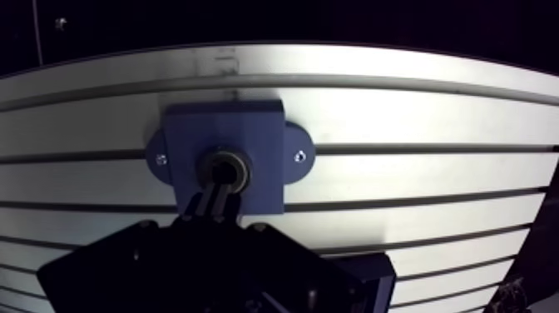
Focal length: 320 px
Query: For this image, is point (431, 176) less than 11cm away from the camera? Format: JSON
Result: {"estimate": false}
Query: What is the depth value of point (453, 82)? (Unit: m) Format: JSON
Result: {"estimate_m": 0.205}
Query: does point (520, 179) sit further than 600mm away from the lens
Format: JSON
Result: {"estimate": false}
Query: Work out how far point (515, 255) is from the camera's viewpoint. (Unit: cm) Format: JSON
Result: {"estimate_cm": 30.9}
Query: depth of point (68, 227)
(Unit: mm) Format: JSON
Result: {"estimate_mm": 253}
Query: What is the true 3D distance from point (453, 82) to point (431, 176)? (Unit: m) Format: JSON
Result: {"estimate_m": 0.080}
